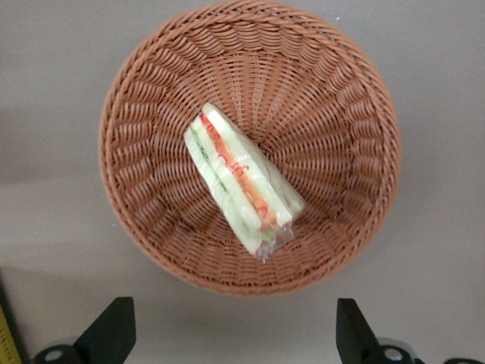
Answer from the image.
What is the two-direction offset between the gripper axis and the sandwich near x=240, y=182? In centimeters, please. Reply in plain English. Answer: The in-plane displacement from the gripper axis to the sandwich near x=240, y=182 amounts to 0.7 cm left and 3.9 cm up.
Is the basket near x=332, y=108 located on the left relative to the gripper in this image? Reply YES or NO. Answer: NO.
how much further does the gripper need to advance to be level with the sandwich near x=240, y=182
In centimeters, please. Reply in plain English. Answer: In the pointing direction, the distance still to close between the jaws and the sandwich near x=240, y=182 is 13.7 cm.
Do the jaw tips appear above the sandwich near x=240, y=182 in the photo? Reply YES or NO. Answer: NO.
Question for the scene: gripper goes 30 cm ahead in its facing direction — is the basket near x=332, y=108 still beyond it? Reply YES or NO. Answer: NO.
